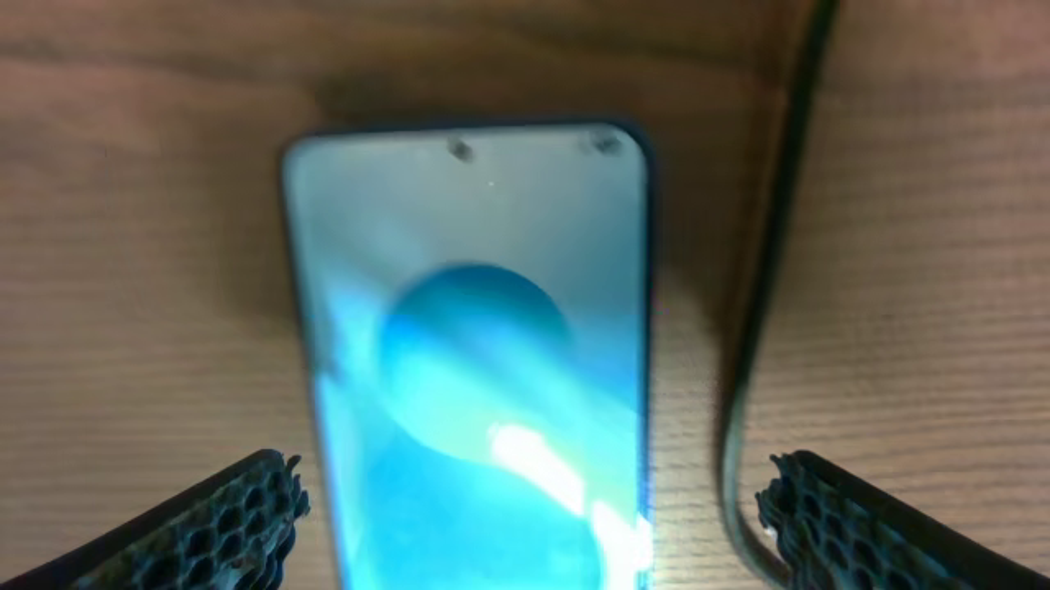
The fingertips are 3.1 cm off the table.
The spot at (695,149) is 0.0 cm above the table.
